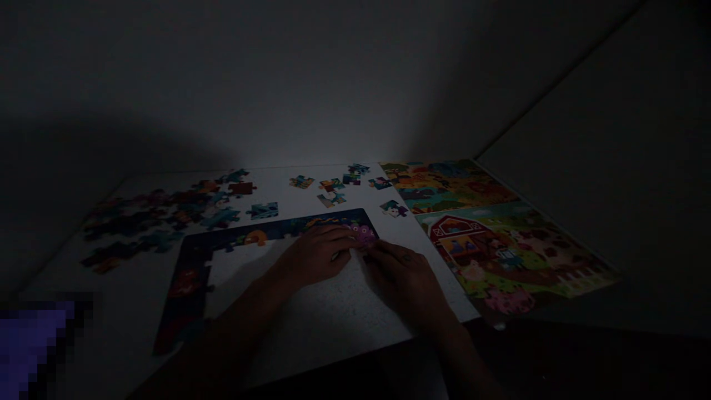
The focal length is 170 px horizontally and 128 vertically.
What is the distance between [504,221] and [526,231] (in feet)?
0.15

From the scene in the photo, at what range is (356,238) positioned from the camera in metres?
0.31

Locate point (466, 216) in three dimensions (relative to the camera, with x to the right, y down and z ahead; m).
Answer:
(0.252, 0.045, 0.382)

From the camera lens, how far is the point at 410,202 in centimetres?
39.3

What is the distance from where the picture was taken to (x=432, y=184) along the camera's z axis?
1.471ft

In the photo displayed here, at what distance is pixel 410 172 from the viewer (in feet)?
1.56

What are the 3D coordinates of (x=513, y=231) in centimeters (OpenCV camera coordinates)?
(34.3, 8.7, 36.7)

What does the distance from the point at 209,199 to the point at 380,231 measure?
1.147 ft

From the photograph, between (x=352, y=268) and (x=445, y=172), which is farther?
(x=445, y=172)

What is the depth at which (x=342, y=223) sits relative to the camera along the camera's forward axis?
1.094ft

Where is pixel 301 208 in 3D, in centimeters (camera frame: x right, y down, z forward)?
(-10.2, 2.1, 34.7)

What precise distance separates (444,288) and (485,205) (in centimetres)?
28.1

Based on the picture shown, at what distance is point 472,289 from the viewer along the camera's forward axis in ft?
0.88

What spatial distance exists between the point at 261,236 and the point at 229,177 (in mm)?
220

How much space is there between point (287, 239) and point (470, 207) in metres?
0.41

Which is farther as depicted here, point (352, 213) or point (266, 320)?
point (352, 213)

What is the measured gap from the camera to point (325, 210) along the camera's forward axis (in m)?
0.35

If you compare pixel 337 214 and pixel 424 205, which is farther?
pixel 424 205

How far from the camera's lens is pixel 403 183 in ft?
1.43

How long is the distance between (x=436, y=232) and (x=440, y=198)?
12.2 centimetres

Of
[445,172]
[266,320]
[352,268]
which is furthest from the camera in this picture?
[445,172]

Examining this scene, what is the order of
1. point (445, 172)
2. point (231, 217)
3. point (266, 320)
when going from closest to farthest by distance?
point (266, 320), point (231, 217), point (445, 172)

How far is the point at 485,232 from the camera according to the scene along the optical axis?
0.35 meters
